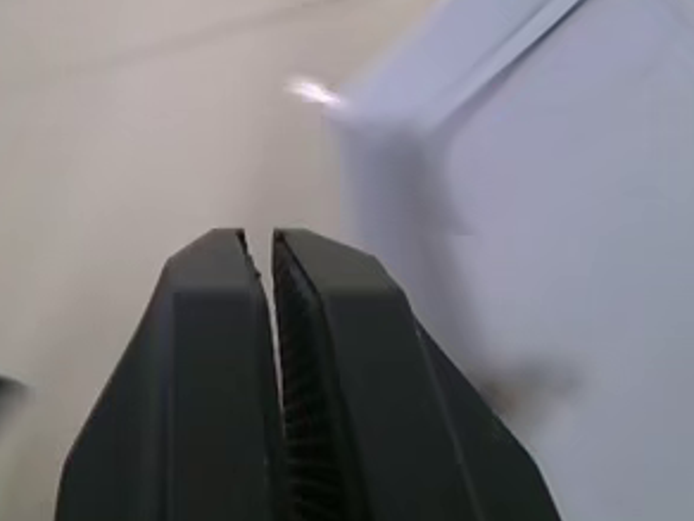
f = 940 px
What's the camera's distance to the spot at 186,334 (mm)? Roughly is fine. About 71 millimetres.
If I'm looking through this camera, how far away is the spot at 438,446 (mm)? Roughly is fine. About 67 millimetres.
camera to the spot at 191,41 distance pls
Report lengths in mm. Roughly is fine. About 408 millimetres.
